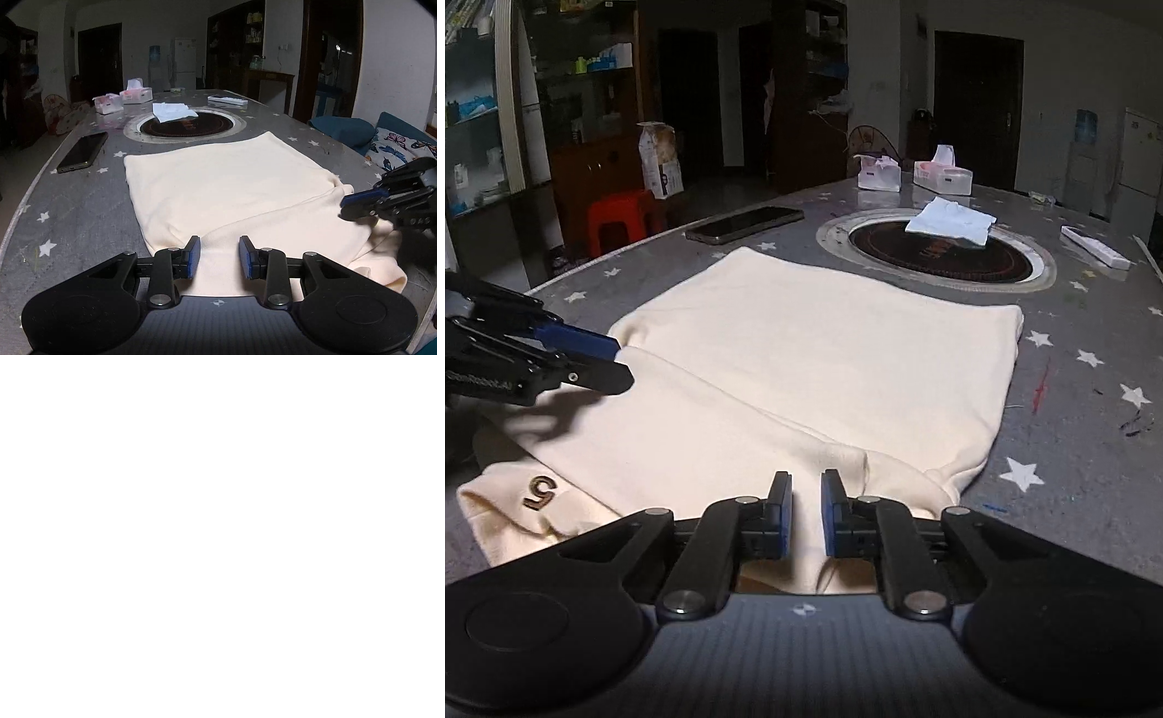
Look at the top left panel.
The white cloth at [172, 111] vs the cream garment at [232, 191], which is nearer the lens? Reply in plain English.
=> The cream garment is nearer.
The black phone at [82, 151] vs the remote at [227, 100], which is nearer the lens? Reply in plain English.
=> The black phone is nearer.
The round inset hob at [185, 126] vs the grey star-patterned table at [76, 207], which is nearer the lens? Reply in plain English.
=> The grey star-patterned table is nearer.
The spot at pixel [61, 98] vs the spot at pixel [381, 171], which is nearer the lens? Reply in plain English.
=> The spot at pixel [381, 171] is nearer.
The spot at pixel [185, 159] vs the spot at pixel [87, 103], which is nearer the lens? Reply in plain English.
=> The spot at pixel [185, 159] is nearer.
